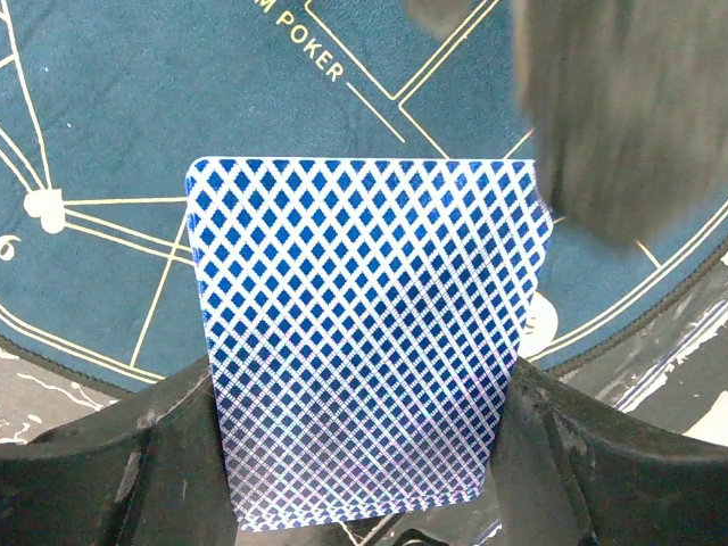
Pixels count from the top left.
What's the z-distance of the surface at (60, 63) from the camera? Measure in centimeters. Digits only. 23.2
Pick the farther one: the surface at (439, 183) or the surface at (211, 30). surface at (211, 30)
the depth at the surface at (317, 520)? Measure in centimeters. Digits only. 11.6
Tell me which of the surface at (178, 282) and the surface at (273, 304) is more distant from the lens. surface at (178, 282)
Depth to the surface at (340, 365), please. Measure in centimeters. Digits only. 9.6
